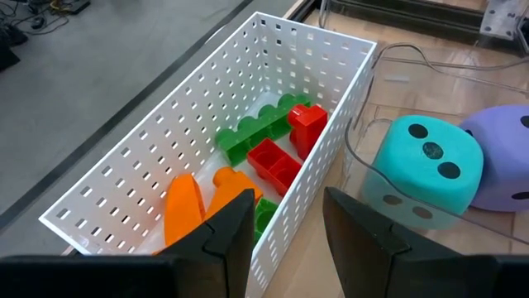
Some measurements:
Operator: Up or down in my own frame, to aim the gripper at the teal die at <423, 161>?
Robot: down
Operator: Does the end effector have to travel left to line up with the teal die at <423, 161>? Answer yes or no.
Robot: no
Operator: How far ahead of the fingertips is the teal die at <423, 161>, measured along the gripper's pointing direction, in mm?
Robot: 114mm
